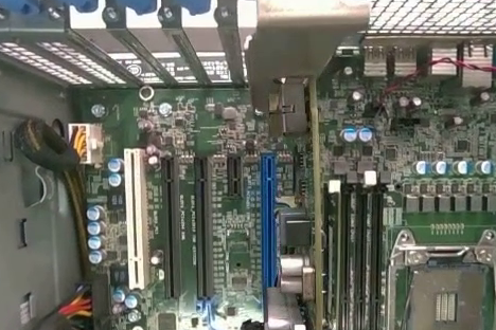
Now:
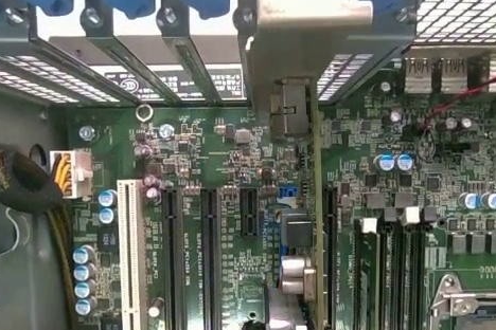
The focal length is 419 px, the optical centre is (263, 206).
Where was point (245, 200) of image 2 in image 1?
[231, 166]
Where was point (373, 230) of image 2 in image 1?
[338, 190]
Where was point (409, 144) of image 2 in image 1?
[370, 120]
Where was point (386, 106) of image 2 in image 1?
[351, 87]
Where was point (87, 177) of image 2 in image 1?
[99, 146]
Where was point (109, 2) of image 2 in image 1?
[123, 3]
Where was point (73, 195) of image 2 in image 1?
[88, 160]
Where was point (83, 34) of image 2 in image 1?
[103, 26]
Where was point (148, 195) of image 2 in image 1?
[150, 162]
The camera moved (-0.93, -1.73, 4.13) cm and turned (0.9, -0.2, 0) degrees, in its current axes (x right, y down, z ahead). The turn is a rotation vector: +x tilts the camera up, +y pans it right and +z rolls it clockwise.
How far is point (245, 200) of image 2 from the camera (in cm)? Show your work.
Match in image 1: (231, 166)
Lens distortion: small
With the camera's turn undone = (231, 166) rotated by (-0.9, 0.2, 0) degrees = (233, 173)
Parallax in y = 173 - 200 = -27 px
Pixels from centre = 173 - 206 = -33 px
Depth = (focal length · move down - pixels from centre · move ahead) / parallax = (419 · (-1.73) - (-33) · 4.13) / (-27) = (-724.87 - (-136.29)) / (-27) = -588.58 / (-27) = 21.8 cm
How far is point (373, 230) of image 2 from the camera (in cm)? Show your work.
Match in image 1: (338, 190)
Lens distortion: small
With the camera's turn undone = (338, 190) rotated by (-0.9, 0.2, 0) degrees = (339, 197)
Parallax in x = 339 - 373 = -34 px
Pixels from centre = 339 - 263 = 76 px
Depth = (focal length · move right - pixels from centre · move ahead) / parallax = (419 · (-0.93) - 76 · 4.13) / (-34) = (-389.67 - 313.88) / (-34) = -703.55 / (-34) = 20.7 cm
